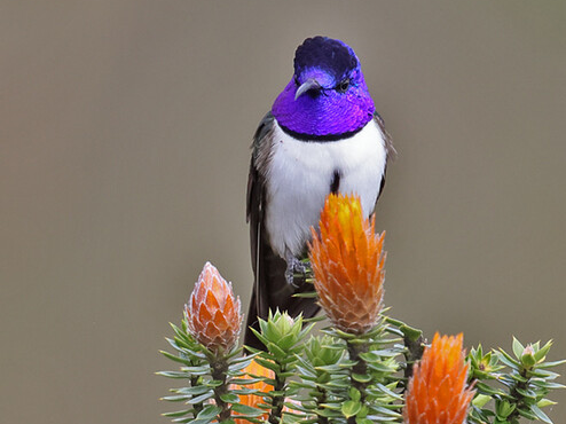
(1) What's the distance from my viewpoint to the orange flower bud located at (348, 265), in meters?
Solution: 0.455
(2) Looking at this picture, how long is the orange flower bud located at (348, 265), in meters?
Solution: 0.045
(3) Between the orange flower spike located at (437, 403) and the orange flower bud located at (348, 265), what's the distance, in meters?
Solution: 0.054
(4) Could you estimate how far the orange flower spike located at (437, 403) is from the camera, in meters?
Solution: 0.435
(5) Can you estimate how wide the orange flower bud located at (348, 265) actually is, in meters?
Solution: 0.023
